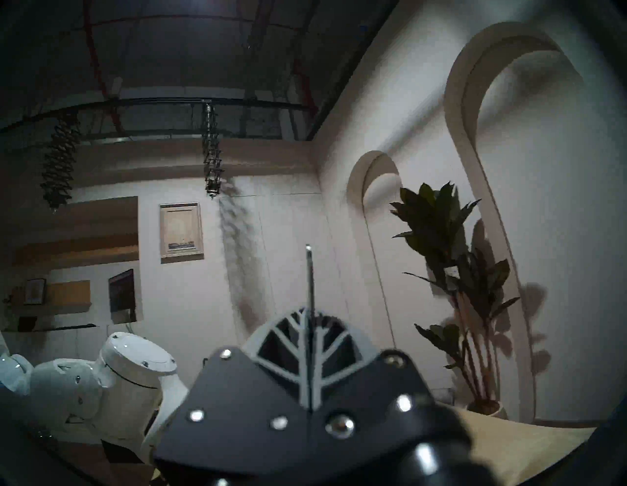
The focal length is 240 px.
- farther item, point (498,139) vs point (329,94): Point (329,94)
- point (458,381) depth from viewpoint: 4.6ft
- range to point (293,82): 13.2ft
- lens-to-point (386,258) distance: 7.5ft
- point (299,237) depth (from camera): 8.9ft
- camera depth of point (101,250): 7.6ft
- distance between point (329,94) and point (299,237): 5.3ft
